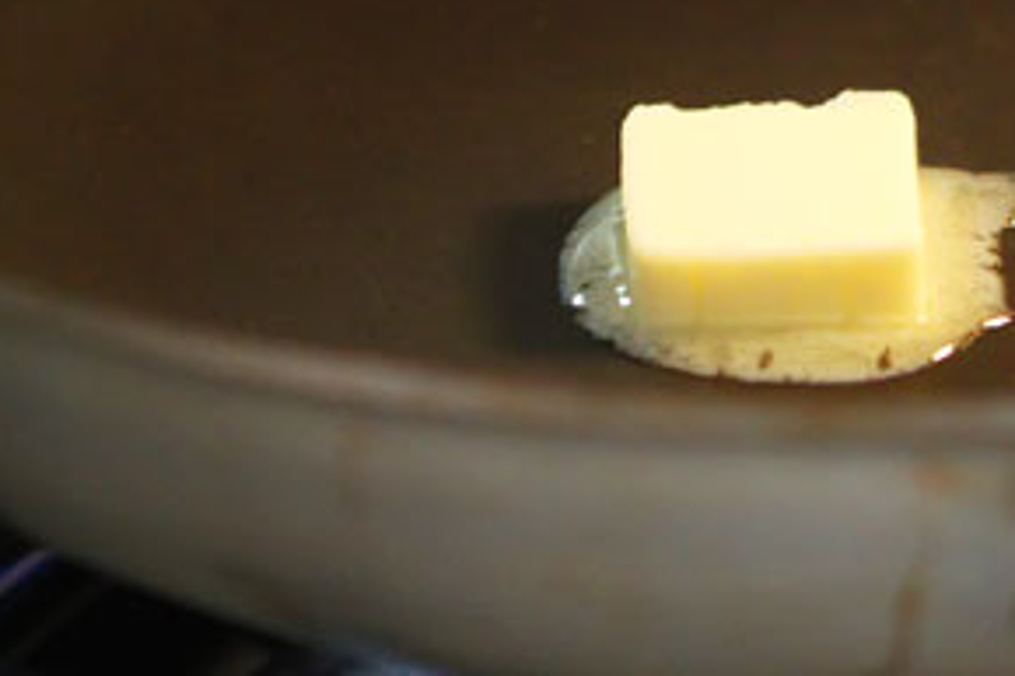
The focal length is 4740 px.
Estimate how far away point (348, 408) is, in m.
0.40
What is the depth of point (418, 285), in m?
0.54
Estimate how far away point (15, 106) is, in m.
0.56
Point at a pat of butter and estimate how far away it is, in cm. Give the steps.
Position in the image: (775, 215)
Edge pixels: (624, 215), (918, 215)
Apparent span = 918 - 624 = 294 px
Actual span ≈ 3.2 cm
Distance from the camera = focal length · actual span / apparent span = 4740 · 3.2 / 294 = 51.6 cm
